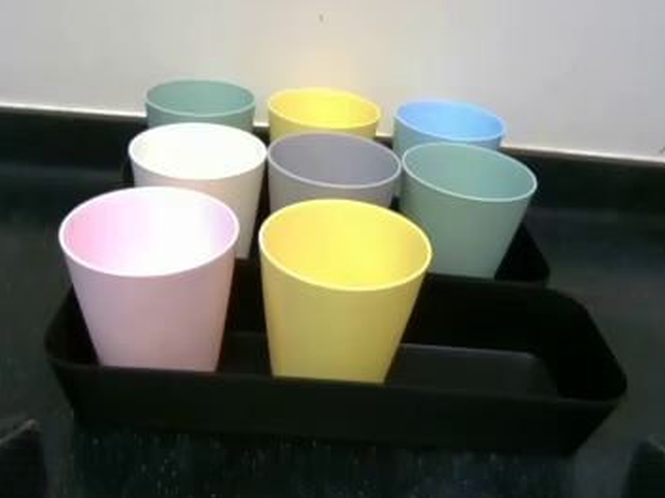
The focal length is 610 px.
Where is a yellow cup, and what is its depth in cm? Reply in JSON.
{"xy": [346, 253], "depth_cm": 29.4}
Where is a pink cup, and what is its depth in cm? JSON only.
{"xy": [146, 236], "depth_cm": 29.4}
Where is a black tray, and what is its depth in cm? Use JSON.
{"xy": [539, 370], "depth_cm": 32.9}
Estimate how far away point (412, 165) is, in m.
0.361
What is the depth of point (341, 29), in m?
0.438
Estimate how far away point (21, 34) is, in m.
0.451
